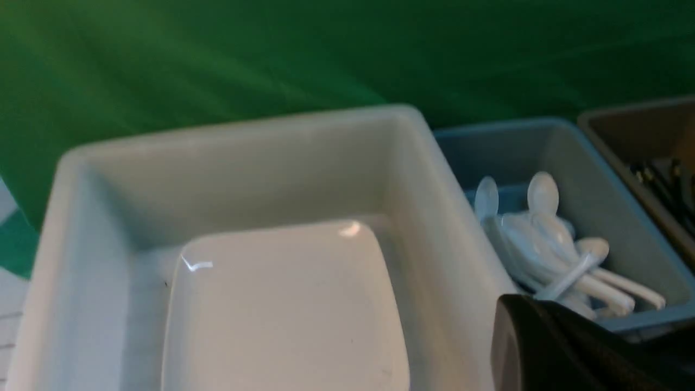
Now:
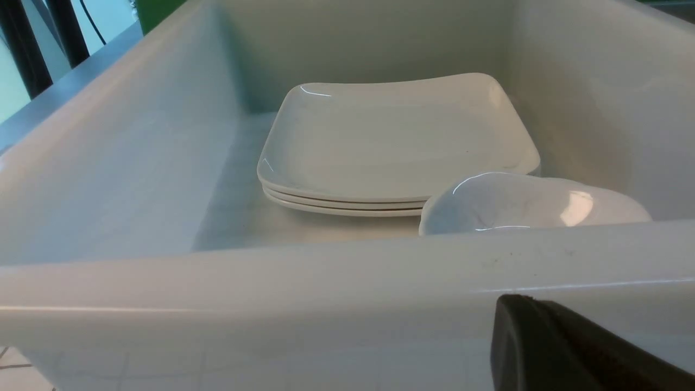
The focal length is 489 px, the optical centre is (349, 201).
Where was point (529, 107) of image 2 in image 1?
[404, 247]
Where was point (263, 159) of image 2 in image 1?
[163, 371]
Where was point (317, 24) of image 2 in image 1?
[202, 176]
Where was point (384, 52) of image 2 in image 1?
[271, 192]
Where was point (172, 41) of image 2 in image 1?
[54, 279]
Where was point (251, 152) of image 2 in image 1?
[147, 321]
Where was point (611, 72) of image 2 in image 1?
[463, 298]
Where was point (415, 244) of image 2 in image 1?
out of view
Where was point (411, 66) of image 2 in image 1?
[298, 200]
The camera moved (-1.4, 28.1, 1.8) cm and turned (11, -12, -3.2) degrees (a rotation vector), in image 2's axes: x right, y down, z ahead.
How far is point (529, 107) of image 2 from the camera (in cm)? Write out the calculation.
Same point in image 1: (404, 247)
Lens distortion: small
Corrected for the turn = (404, 247) rotated by (-11, 12, 3.2) degrees = (511, 356)
Parallax in y = 356 - 107 = 249 px
Pixels from centre = 356 - 201 = 155 px
Depth = (focal length × move down - pixels from centre × move ahead) / parallax = (489 × 28.1 - 155 × 1.8) / 249 = (13740.9 - 279) / 249 = 13461.9 / 249 = 54.1 cm
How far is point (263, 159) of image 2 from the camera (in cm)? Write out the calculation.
Same point in image 1: (163, 371)
Lens distortion: small
Corrected for the turn = (163, 371) rotated by (-11, 12, 3.2) degrees = (251, 463)
Parallax in y = 463 - 159 = 304 px
Pixels from centre = 463 - 201 = 262 px
Depth = (focal length × move down - pixels from centre × move ahead) / parallax = (489 × 28.1 - 262 × 1.8) / 304 = (13740.9 - 471.6) / 304 = 13269.3 / 304 = 43.6 cm
